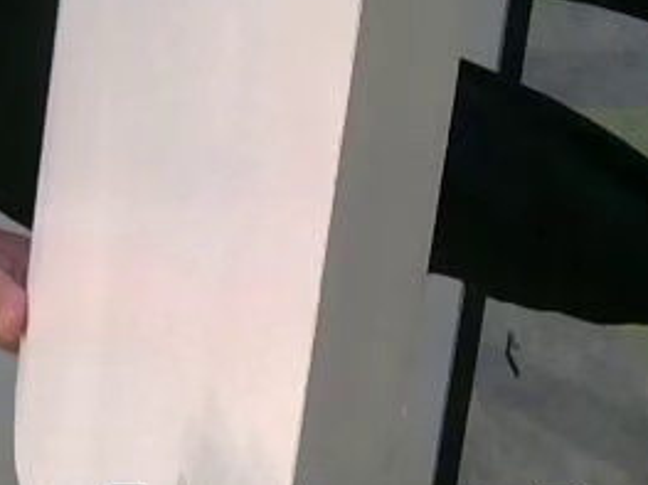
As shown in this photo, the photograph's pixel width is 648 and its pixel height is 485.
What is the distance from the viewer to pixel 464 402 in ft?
5.267

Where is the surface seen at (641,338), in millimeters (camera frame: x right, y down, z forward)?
(401, 122, 1238)

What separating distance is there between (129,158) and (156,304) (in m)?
0.063

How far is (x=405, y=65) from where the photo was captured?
0.440ft

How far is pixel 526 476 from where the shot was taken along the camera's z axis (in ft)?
4.730

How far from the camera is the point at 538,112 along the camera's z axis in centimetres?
74.9

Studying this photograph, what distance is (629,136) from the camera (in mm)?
1301

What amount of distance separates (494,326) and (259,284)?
1.437 m

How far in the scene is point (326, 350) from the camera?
136 millimetres

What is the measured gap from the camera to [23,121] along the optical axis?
601mm

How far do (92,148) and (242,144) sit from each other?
0.169m

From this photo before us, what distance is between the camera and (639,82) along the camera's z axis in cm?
129.1

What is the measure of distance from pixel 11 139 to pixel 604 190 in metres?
0.441

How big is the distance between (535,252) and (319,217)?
63.1 centimetres

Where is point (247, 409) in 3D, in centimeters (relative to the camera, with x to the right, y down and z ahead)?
(-1.3, 2.8, 15.8)

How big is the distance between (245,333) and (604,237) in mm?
638

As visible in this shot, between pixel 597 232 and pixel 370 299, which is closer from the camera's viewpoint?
pixel 370 299

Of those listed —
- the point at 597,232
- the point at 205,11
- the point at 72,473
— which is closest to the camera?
the point at 205,11

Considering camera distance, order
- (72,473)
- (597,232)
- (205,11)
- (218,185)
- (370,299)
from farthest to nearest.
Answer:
1. (597,232)
2. (72,473)
3. (205,11)
4. (218,185)
5. (370,299)

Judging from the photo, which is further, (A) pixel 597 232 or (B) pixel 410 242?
(A) pixel 597 232

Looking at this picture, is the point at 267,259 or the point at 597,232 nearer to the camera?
the point at 267,259

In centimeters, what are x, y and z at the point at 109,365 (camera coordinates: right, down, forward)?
(-6.0, 3.4, 26.6)

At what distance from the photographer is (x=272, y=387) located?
0.147 metres
